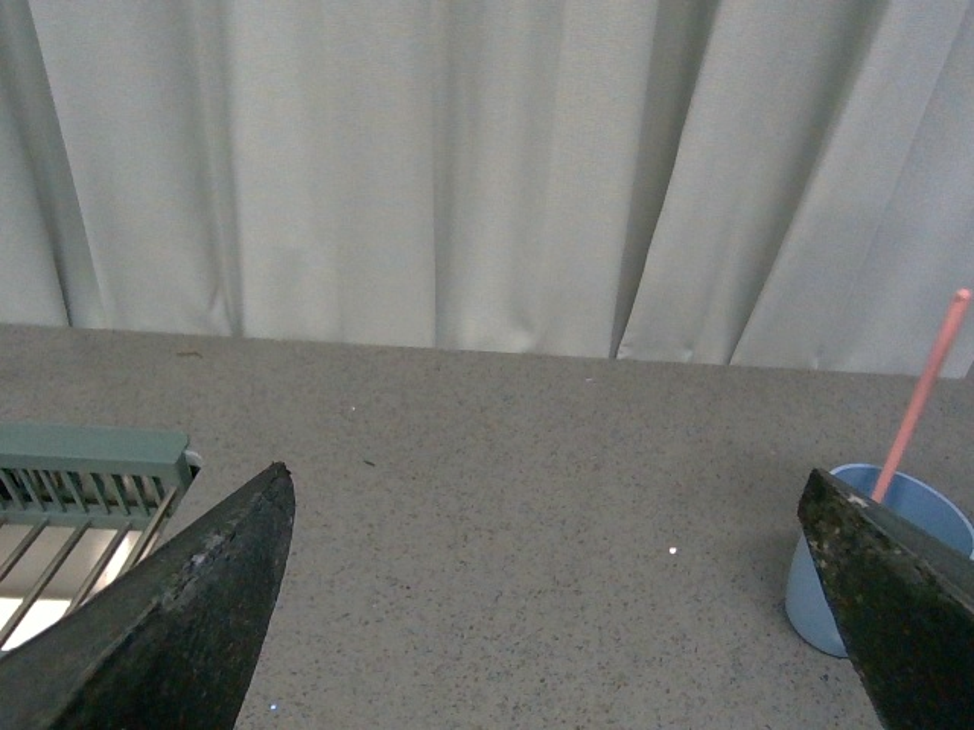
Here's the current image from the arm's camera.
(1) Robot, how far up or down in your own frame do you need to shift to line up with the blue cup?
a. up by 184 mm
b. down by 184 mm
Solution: b.
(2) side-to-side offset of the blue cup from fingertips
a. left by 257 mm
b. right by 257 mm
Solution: b.
